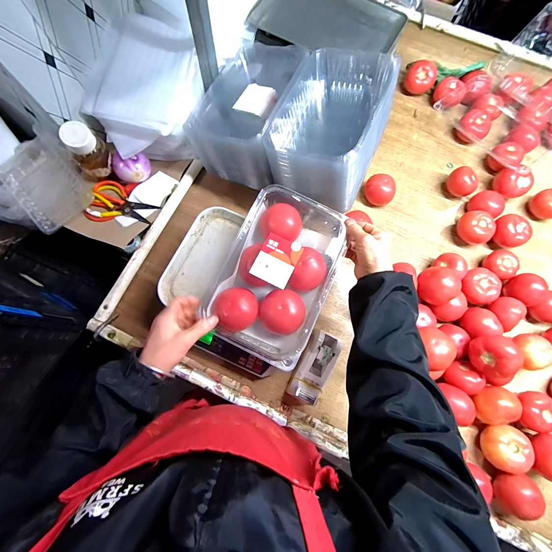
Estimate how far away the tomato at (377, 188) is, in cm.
65.9
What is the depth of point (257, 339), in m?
0.43
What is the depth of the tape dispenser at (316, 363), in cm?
52.9
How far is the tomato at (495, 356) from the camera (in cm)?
50.8
